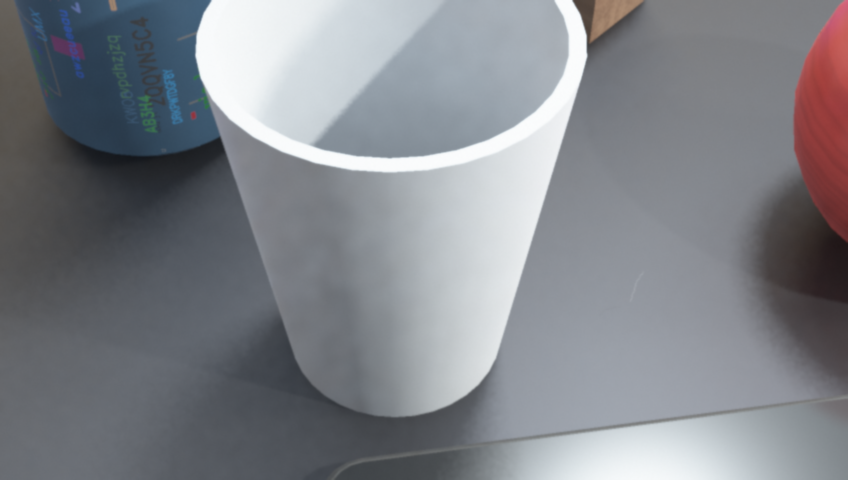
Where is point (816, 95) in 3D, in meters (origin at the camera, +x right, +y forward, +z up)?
(0.090, 0.270, 0.033)

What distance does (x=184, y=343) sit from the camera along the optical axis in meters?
0.278

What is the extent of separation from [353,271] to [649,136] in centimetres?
13.7

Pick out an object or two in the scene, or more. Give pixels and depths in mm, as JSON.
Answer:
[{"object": "cup", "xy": [398, 232], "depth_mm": 207}]

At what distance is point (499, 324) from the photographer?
256 millimetres

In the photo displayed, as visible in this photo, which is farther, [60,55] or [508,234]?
[60,55]

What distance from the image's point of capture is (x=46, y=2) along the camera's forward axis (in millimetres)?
280

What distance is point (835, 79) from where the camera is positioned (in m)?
0.263

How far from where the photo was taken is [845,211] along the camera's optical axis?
269mm

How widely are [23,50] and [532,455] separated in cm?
20.1

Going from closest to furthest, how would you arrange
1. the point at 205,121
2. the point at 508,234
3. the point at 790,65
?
the point at 508,234, the point at 205,121, the point at 790,65

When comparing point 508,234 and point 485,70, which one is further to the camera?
point 485,70

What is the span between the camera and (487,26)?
0.244 metres

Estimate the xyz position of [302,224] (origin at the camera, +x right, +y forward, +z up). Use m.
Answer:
(-0.022, 0.211, 0.003)

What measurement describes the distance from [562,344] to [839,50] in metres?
0.091

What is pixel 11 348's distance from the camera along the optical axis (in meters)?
0.277

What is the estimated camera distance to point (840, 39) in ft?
0.873

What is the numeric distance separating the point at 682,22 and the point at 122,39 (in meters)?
0.172
